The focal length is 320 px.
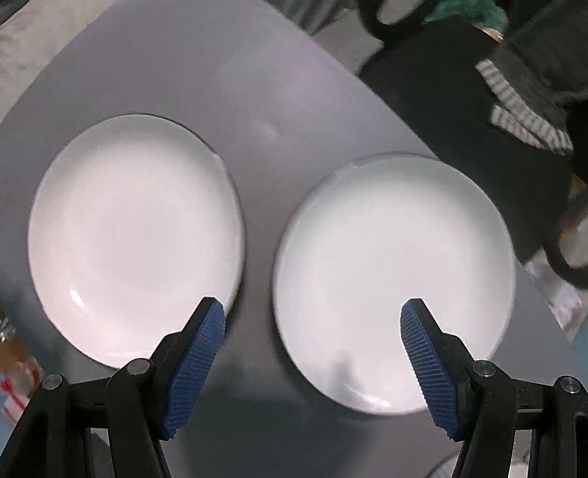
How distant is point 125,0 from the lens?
0.659ft

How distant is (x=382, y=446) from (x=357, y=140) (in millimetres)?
234

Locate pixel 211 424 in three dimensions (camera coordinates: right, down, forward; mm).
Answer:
(-62, 134, 200)

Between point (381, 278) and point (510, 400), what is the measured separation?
151 millimetres

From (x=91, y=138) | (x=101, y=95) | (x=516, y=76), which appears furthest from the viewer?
(x=516, y=76)

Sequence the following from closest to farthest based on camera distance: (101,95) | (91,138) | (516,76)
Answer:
(91,138), (101,95), (516,76)

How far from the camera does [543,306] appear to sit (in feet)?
0.73

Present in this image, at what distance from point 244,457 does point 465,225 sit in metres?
0.23

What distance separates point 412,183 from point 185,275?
0.510 ft

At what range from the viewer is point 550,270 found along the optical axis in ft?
1.94

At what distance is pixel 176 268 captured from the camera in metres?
0.20

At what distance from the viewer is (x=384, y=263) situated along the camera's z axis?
0.20 meters

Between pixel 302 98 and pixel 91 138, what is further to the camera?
pixel 302 98

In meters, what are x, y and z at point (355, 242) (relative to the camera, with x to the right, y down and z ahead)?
(0.038, 0.003, 0.199)

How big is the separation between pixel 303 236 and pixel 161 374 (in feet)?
0.39

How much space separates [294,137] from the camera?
0.21 m

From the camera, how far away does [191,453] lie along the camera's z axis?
0.646 ft

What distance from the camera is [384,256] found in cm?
20.5

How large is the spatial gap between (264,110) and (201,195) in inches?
2.93

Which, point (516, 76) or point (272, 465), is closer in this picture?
point (272, 465)

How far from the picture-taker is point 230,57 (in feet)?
0.68

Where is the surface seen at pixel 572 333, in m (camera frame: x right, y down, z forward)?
(0.678, 0.246, 0.541)

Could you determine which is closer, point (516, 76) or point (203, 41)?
point (203, 41)
